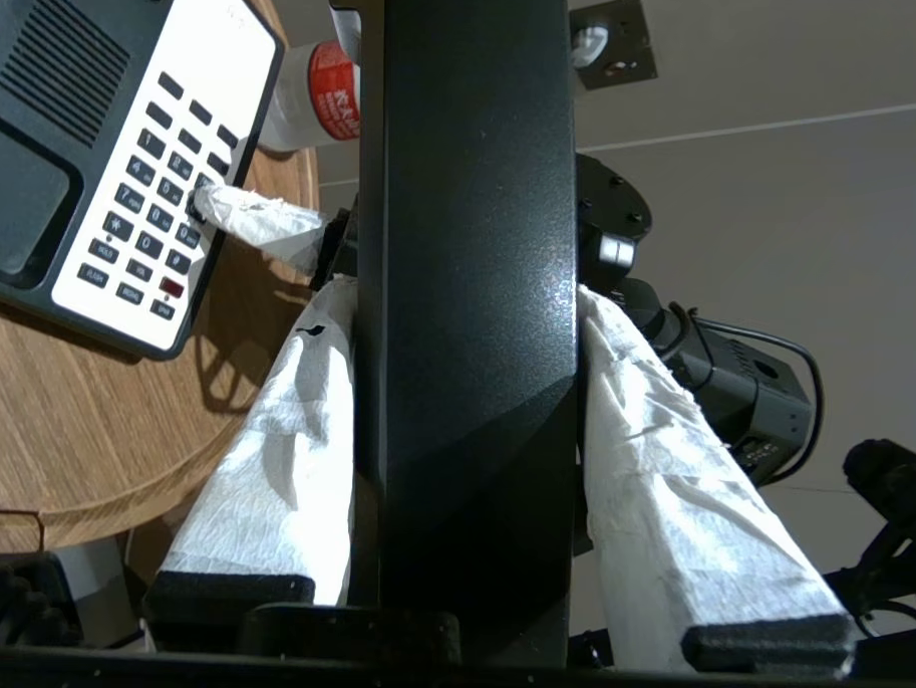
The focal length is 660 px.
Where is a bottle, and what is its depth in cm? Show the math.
Pixel: (312, 113)
Edges: (307, 46), (310, 146)
Size in the image = sqrt((310 - 307)^2 + (146 - 46)^2) = 100 px
Physical size: about 6.2 cm
Distance from the camera = focal length * physical size / size in the image = 660 * 6.2 / 100 = 40.9 cm
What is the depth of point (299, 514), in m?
0.071
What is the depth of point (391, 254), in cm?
9.6
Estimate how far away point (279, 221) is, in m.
0.337
